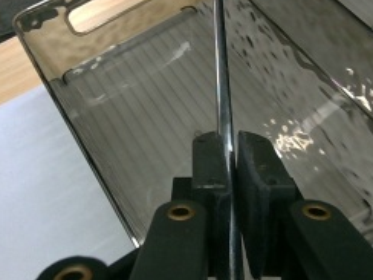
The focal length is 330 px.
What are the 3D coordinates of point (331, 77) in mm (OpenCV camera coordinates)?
(92, -40, 205)

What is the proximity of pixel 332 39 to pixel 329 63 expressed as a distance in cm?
2.3

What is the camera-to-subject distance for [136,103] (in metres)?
0.296

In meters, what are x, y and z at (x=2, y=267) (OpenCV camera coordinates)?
(-0.135, 0.094, 0.250)

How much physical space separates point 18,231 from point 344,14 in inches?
11.40

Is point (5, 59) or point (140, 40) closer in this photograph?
point (140, 40)

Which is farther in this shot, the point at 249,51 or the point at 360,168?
the point at 249,51

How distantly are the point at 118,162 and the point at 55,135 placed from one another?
2.54 inches

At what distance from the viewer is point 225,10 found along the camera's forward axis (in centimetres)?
27.9

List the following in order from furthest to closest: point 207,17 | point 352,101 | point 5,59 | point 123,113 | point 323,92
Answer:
point 5,59, point 207,17, point 123,113, point 323,92, point 352,101

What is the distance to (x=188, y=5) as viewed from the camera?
1.090 feet

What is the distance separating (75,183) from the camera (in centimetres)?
27.2

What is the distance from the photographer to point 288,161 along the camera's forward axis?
10.18 inches

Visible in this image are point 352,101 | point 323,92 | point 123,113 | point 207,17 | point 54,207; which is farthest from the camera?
point 207,17

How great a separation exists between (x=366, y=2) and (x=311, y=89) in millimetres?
163

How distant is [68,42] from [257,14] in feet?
0.546

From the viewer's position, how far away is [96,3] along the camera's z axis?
278mm

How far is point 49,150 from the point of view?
0.286 metres

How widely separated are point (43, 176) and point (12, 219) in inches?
1.53

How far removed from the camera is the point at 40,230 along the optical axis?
259 millimetres

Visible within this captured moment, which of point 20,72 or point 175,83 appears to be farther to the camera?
point 20,72

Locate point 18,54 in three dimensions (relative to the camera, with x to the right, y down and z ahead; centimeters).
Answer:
(-17.2, -8.8, 34.7)

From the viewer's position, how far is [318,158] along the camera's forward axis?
10.12 inches
